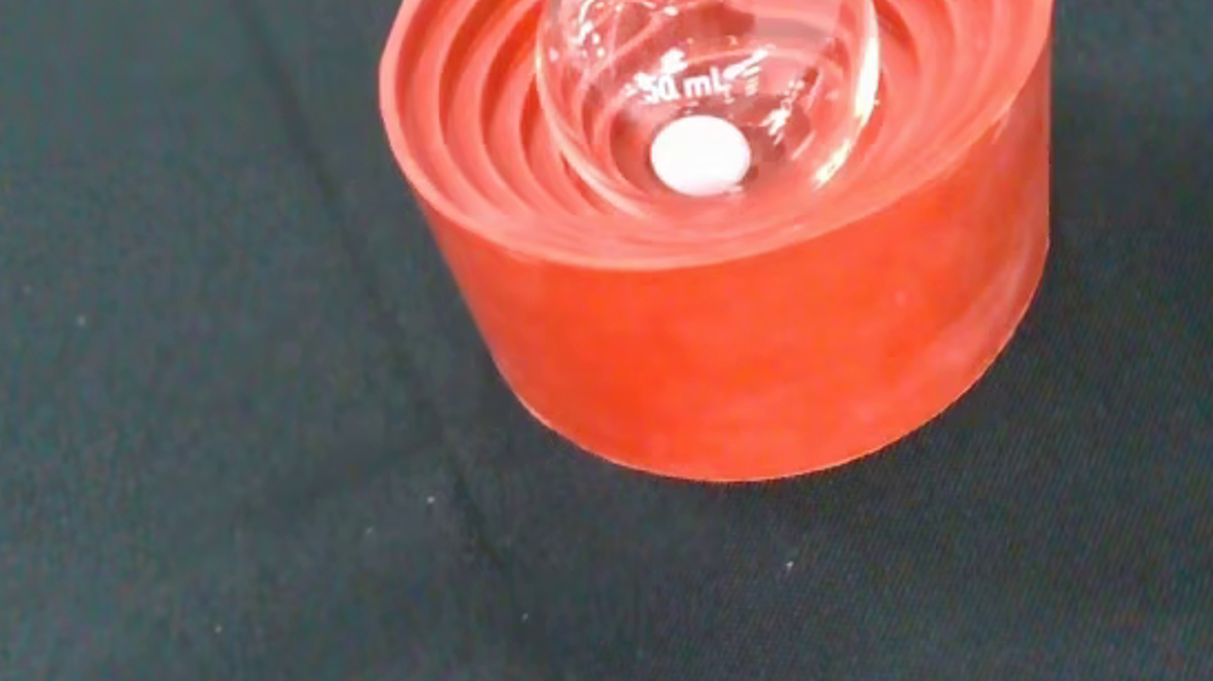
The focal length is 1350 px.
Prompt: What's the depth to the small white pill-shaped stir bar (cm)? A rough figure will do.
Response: Its depth is about 18 cm.

